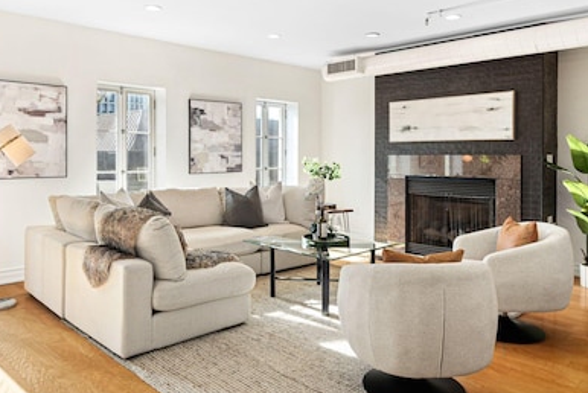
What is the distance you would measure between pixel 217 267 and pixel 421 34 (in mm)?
3780

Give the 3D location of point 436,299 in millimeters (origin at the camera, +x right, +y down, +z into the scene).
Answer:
(655, 477, 2445)

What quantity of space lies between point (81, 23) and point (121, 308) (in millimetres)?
3502

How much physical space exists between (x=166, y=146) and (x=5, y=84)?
1847mm

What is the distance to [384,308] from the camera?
2.49 m

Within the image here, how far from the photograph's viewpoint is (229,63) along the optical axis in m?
6.90

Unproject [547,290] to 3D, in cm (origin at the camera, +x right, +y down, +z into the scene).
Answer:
(161, 60, 341)

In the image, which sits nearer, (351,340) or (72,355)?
(351,340)

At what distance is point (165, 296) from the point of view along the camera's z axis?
128 inches

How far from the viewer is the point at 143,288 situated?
3.19m

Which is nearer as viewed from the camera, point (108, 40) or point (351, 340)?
point (351, 340)

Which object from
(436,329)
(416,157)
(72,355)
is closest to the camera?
(436,329)

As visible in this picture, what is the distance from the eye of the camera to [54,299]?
3.96 m

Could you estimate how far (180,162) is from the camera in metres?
6.39

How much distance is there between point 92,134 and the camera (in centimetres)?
562

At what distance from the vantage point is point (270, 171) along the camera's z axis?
7712mm

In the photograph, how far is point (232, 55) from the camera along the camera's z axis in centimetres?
693

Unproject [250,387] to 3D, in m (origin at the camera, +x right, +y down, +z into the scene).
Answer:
(-0.24, 1.03, 2.79)

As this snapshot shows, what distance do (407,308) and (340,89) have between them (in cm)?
581

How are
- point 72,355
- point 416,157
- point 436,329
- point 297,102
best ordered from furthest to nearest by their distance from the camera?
point 297,102, point 416,157, point 72,355, point 436,329

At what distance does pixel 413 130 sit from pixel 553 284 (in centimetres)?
347

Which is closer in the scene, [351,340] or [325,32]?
[351,340]

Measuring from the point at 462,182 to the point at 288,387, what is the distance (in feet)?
13.5
